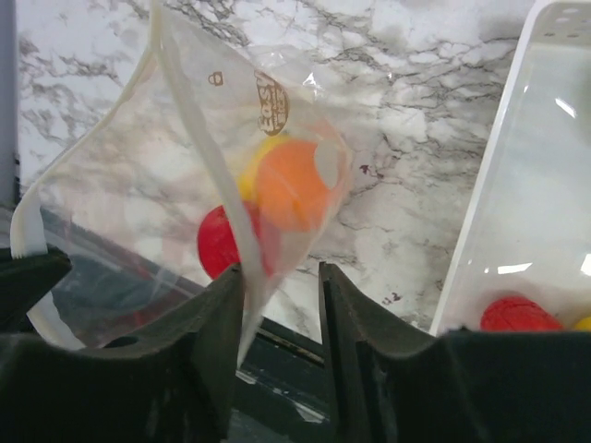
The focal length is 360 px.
(1) From where this photo was taken, how far away is the surface at x=385, y=267? Give it in cm. Return JSON.
Solution: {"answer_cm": 37.2}
(2) From where this photo was taken, how far away is the surface at x=558, y=169? Give it in cm. Return JSON.
Solution: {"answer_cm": 29.4}
(3) From where this photo was taken, how far away is the surface at x=485, y=268? Give it in cm. Return JSON.
Solution: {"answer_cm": 33.2}
(4) From where this photo was taken, how far away is the surface at x=148, y=164? Give it in cm. Return JSON.
Solution: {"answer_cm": 45.9}
